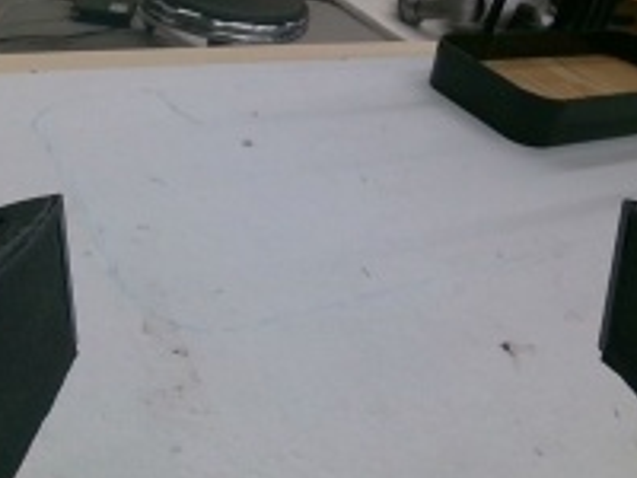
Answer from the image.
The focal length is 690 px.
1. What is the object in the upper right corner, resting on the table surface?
It is a dark, round-cornered tray with a wood-like bottom.
2. What is the depth value of the spot at pixel (49, 74), in metres? Digits only.
0.367
3. farther from camera: the spot at pixel (243, 419) than the spot at pixel (208, 192)? (yes/no)
no
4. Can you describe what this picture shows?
A mostly empty, scuffed white tabletop is seen between two dark gripper fingers, with part of a dark tray at the upper right and some blurry items beyond the table's edge.
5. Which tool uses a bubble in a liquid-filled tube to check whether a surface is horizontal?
A spirit level
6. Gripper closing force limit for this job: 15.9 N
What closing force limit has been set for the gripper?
15.9 N
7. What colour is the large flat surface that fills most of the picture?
The surface is white, with a slightly greyish tint.
8. Please give distance of the spot at pixel (243, 419) from the tray at (584, 116). Use metres. Digits only.
0.303
9. Give the depth of the tray at (584, 116) relative to the camera. Use metres. Digits only.
0.412
